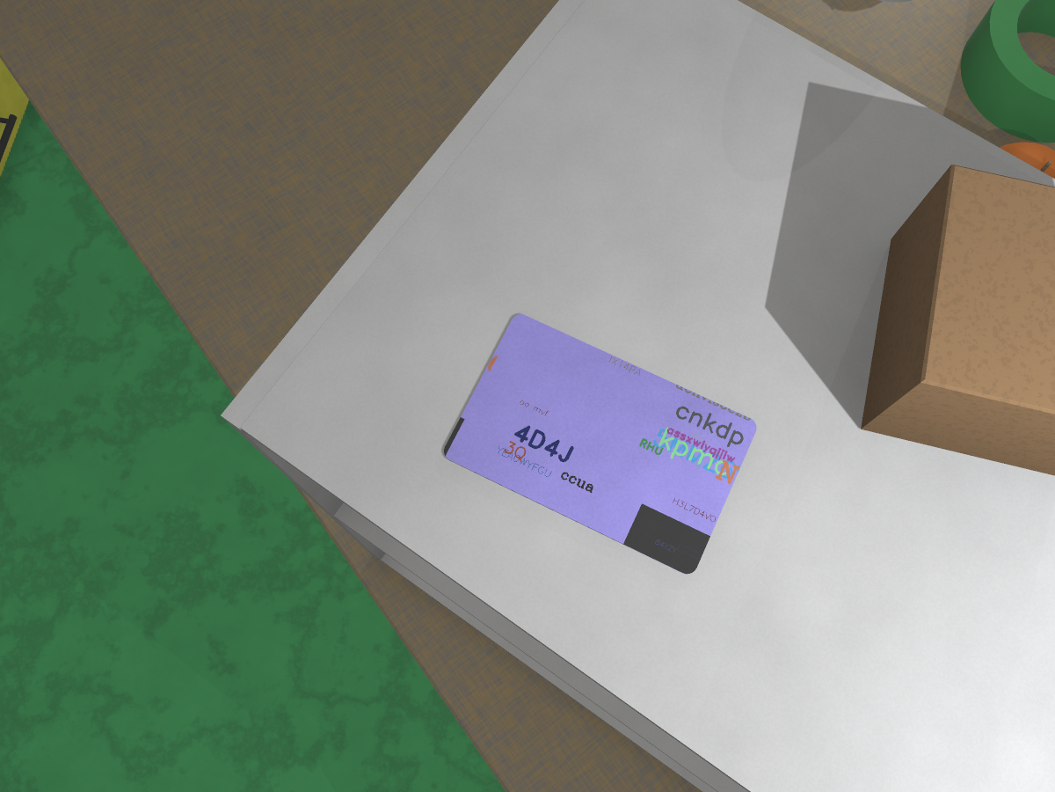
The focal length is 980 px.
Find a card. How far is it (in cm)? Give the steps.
Position in the image: (602, 443)
Endpoints: (479, 381), (725, 500)
Size in the image = sqrt((725 - 479)**2 + (500 - 381)**2) = 273 px
True size ~ 8.6 cm
Distance = focal length * true size / size in the image = 980 * 8.6 / 273 = 30.9 cm
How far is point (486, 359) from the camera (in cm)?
31.8
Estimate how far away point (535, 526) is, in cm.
30.2
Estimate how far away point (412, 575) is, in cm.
61.6
